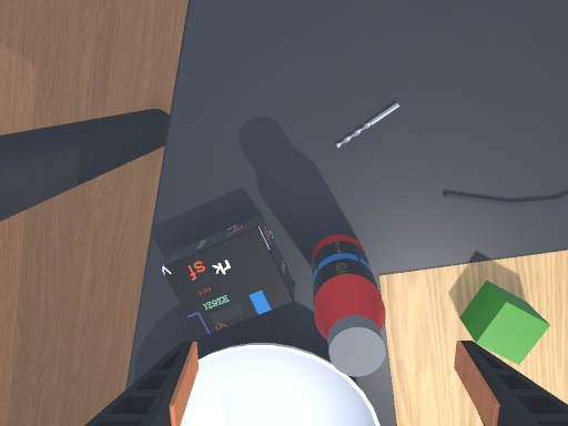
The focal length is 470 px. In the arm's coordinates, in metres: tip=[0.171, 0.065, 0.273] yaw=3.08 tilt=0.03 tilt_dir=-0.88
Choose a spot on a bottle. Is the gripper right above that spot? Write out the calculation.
Bottle: at (347, 305)
Where the gripper would land: (313, 206)
Error right in the picture ≈ 0.018 m
Error up in the picture ≈ -0.029 m
Picture right, in the arm's axes = (cos(yaw), sin(yaw)) = (cos(3.08), sin(3.08)) = (-0.998, 0.062)
Picture up, in the arm's axes = (-sin(yaw), cos(yaw)) = (-0.062, -0.998)
Move = error right × picture right + error up × picture up = 0.018 × (-0.998, 0.062) + (-0.029) × (-0.062, -0.998) = (-0.016, 0.030) m
New position = tip + move = (0.171, 0.065) + (-0.016, 0.030) = (0.155, 0.095) m
Length of the move = √((-0.016)² + 0.030²) = 0.034 m
Lined up (within 0.02 m)? 0.034 ≥ 0.02, so no
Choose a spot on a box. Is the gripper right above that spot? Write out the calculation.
Box: at (230, 276)
Where the gripper would land: (313, 206)
Error right in the picture ≈ -0.063 m
Error up in the picture ≈ -0.045 m
Picture right, in the arm's axes = (cos(yaw), sin(yaw)) = (cos(3.08), sin(3.08)) = (-0.998, 0.062)
Picture up, in the arm's axes = (-sin(yaw), cos(yaw)) = (-0.062, -0.998)
Move = error right × picture right + error up × picture up = -0.063 × (-0.998, 0.062) + (-0.045) × (-0.062, -0.998) = (0.066, 0.041) m
New position = tip + move = (0.171, 0.065) + (0.066, 0.041) = (0.237, 0.106) m
Length of the move = √(0.066² + 0.041²) = 0.078 m
Lined up (within 0.02 m)? 0.078 ≥ 0.02, so no
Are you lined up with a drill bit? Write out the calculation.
Drill bit: at (369, 123)
Where the gripper would land: (313, 206)
Error right in the picture ≈ 0.042 m
Error up in the picture ≈ 0.064 m
Picture right, in the arm's axes = (cos(yaw), sin(yaw)) = (cos(3.08), sin(3.08)) = (-0.998, 0.062)
Picture up, in the arm's axes = (-sin(yaw), cos(yaw)) = (-0.062, -0.998)
Move = error right × picture right + error up × picture up = 0.042 × (-0.998, 0.062) + 0.064 × (-0.062, -0.998) = (-0.046, -0.061) m
New position = tip + move = (0.171, 0.065) + (-0.046, -0.061) = (0.125, 0.004) m
Length of the move = √((-0.046)² + (-0.061)²) = 0.076 m
Lined up (within 0.02 m)? 0.076 ≥ 0.02, so no
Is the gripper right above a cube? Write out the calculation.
Cube: at (503, 323)
Where the gripper would land: (313, 206)
Error right in the picture ≈ 0.138 m
Error up in the picture ≈ -0.080 m
Picture right, in the arm's axes = (cos(yaw), sin(yaw)) = (cos(3.08), sin(3.08)) = (-0.998, 0.062)
Picture up, in the arm's axes = (-sin(yaw), cos(yaw)) = (-0.062, -0.998)
Move = error right × picture right + error up × picture up = 0.138 × (-0.998, 0.062) + (-0.080) × (-0.062, -0.998) = (-0.133, 0.088) m
New position = tip + move = (0.171, 0.065) + (-0.133, 0.088) = (0.038, 0.153) m
Length of the move = √((-0.133)² + 0.088²) = 0.159 m
Lined up (within 0.02 m)? 0.159 ≥ 0.02, so no
